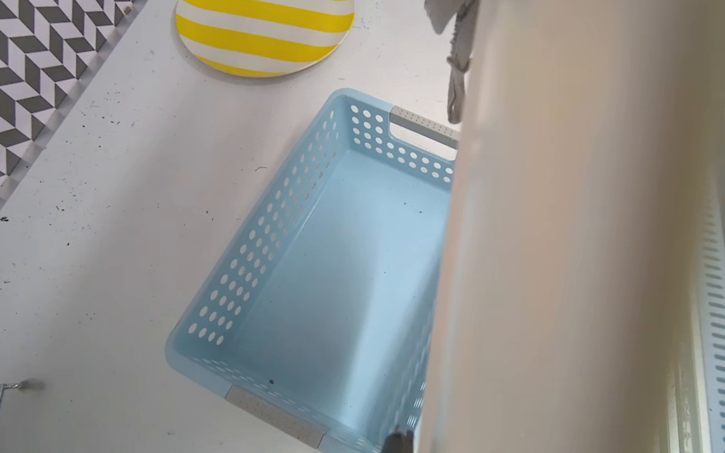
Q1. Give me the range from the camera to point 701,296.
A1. 362 millimetres.

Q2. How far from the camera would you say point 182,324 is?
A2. 317 millimetres.

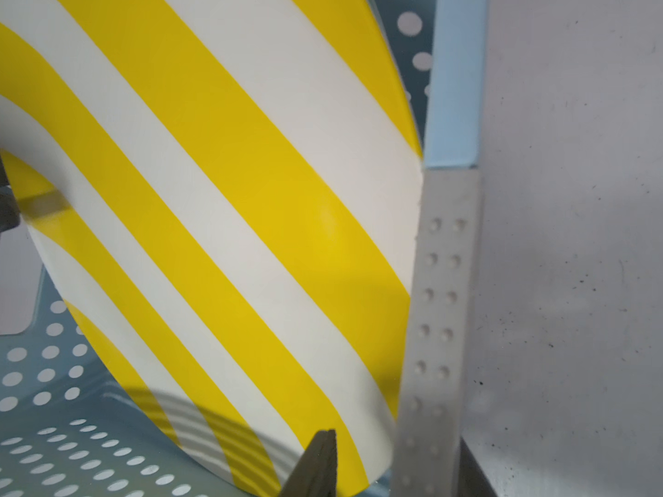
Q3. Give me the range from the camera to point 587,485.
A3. 106 millimetres.

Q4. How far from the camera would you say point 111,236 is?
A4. 166 millimetres.

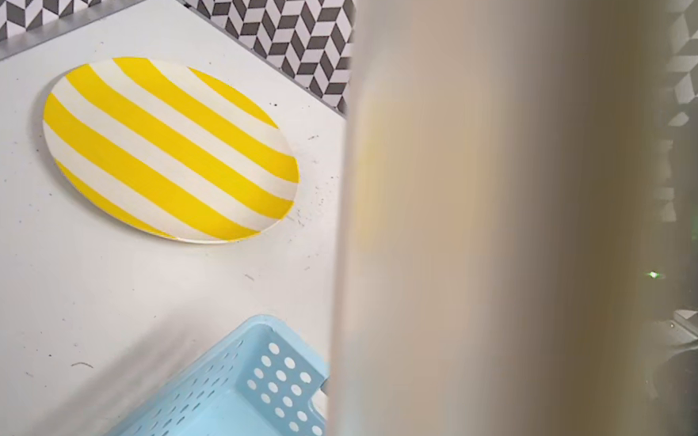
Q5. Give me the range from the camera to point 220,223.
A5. 517 millimetres.

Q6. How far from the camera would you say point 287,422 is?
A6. 396 millimetres.

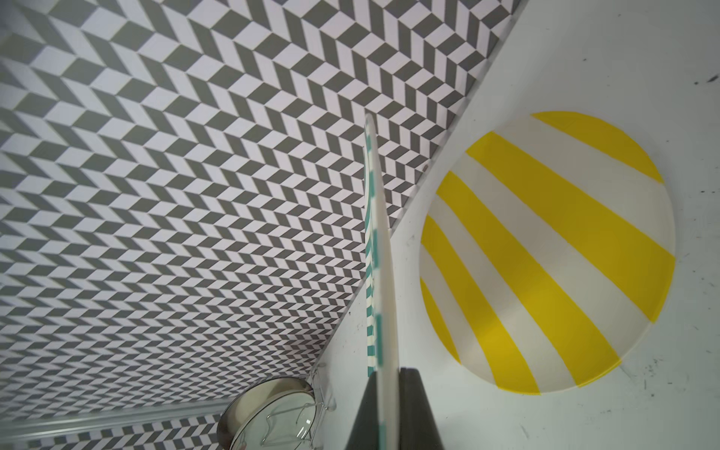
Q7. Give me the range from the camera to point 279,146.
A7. 346 millimetres.

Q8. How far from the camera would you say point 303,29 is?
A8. 272 millimetres.

